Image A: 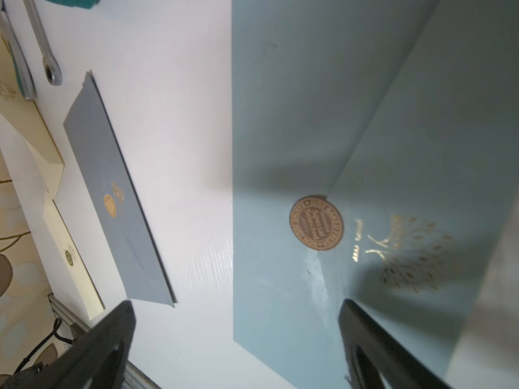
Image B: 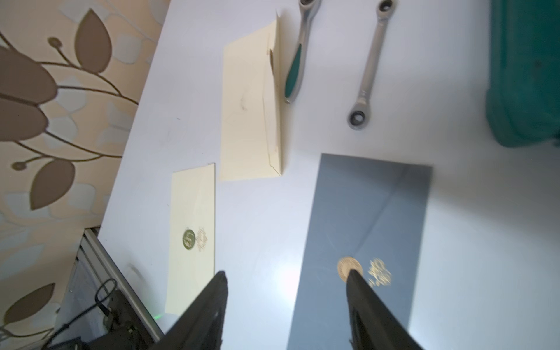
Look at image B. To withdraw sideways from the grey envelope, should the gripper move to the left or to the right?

left

